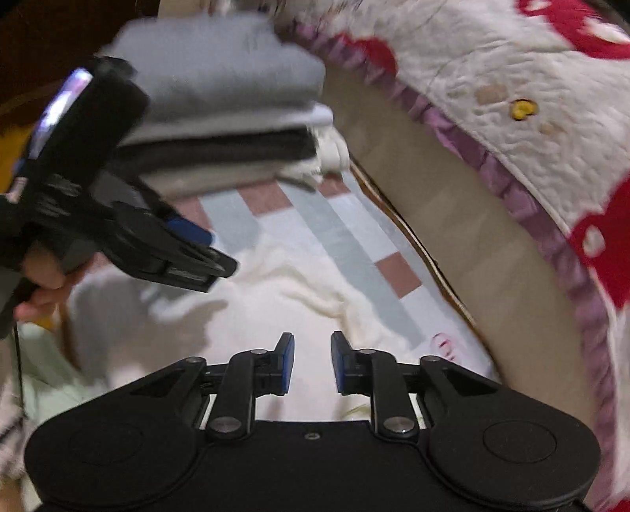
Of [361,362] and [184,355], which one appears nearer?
[361,362]

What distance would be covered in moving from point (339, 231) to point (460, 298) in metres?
0.247

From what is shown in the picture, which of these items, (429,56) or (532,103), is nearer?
(532,103)

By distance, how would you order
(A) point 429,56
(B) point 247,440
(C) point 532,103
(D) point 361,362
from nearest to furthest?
(B) point 247,440 → (D) point 361,362 → (C) point 532,103 → (A) point 429,56

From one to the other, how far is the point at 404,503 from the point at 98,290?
1.231 ft

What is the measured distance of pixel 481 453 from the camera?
0.134 ft

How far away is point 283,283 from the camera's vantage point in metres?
0.372

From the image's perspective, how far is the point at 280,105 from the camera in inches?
15.08

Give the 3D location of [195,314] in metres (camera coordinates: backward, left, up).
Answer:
(-0.312, 0.138, -0.067)

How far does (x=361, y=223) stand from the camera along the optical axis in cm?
49.6

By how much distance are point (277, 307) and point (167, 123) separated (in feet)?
0.882

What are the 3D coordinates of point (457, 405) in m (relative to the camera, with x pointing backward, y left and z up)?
(-0.058, -0.035, -0.036)

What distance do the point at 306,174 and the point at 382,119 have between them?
0.194 metres

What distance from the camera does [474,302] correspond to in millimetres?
451

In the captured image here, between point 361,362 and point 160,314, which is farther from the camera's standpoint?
point 160,314

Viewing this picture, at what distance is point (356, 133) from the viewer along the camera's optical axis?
57.2 cm

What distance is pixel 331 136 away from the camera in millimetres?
502

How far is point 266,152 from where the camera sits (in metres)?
0.420

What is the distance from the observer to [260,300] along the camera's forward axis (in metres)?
0.347

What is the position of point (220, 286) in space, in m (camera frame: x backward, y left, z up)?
(-0.344, 0.116, -0.036)

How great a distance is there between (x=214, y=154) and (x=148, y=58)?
0.574 ft

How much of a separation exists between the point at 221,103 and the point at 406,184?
35.2 cm

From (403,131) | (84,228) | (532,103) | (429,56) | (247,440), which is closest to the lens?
(247,440)
